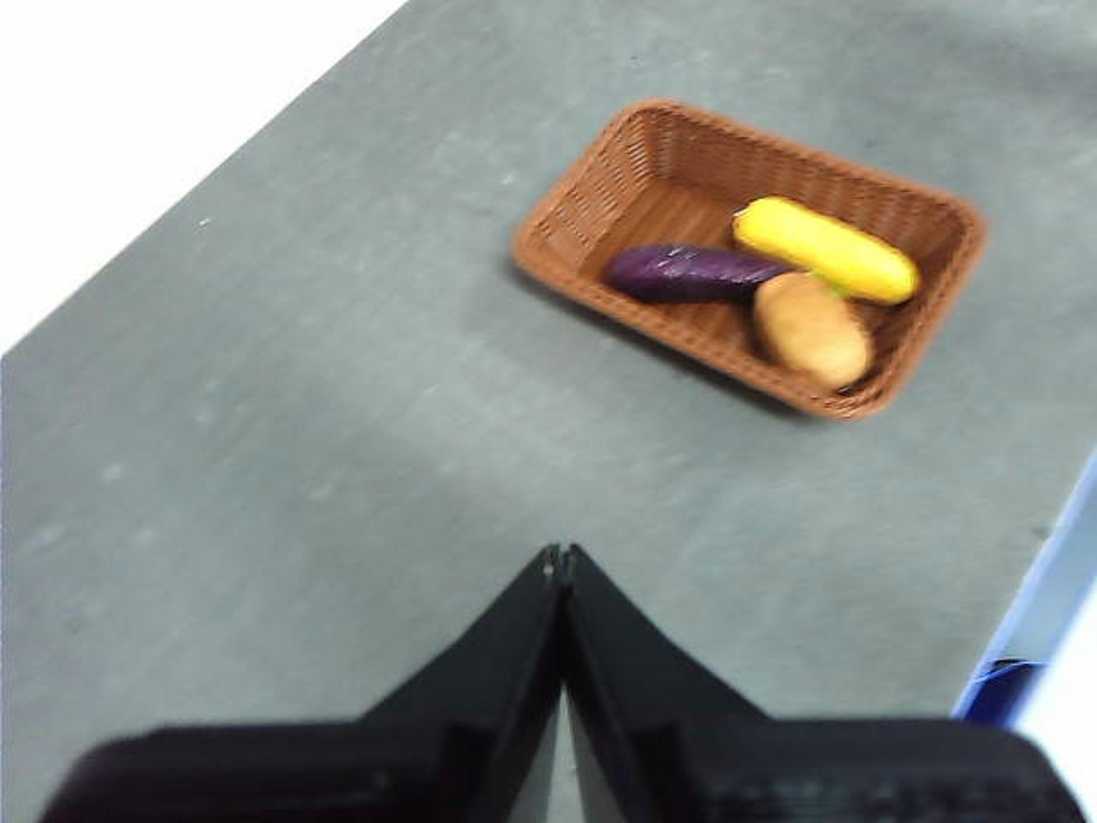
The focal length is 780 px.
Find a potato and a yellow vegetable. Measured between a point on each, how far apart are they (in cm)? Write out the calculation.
Potato: pixel (813, 328), depth ≈ 51.2 cm
Yellow vegetable: pixel (827, 249), depth ≈ 56.1 cm
Offset across the image ≈ 6.7 cm
Depth offset = 56.1 - 51.2 = 4.9 cm
Distance = √(offset across the image² + depth offset²) = √(6.7² + 4.9²) = 8.3 cm
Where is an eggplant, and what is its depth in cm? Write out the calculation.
Pixel: (686, 270)
Edge pixels: (606, 270), (766, 279)
Span in pixels = √((766 - 606)² + (279 - 270)²) = 160 px
True span ≈ 11.8 cm
Distance from the camera = focal length · true span / span in pixels = 780 · 11.8 / 160 = 57.5 cm
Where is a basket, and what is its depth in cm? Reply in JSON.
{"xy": [566, 215], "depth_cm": 61.2}
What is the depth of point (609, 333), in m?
0.609
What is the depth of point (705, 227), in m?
0.640
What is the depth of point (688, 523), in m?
0.524
